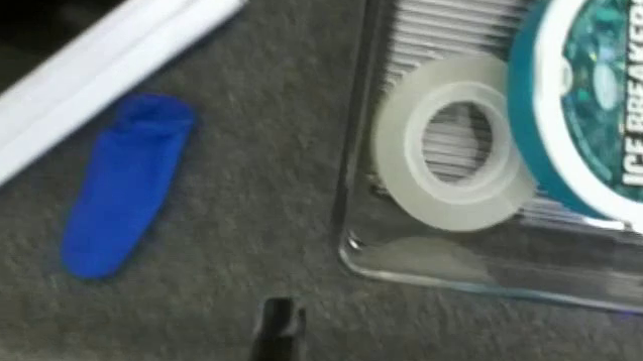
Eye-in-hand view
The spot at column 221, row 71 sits 24.8 centimeters from the camera.
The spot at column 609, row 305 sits 25.5 centimeters from the camera.
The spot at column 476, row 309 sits 25.6 centimeters from the camera.
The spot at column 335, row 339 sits 25.7 centimeters from the camera.
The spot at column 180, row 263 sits 25.4 centimeters from the camera.
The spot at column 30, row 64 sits 23.8 centimeters from the camera.
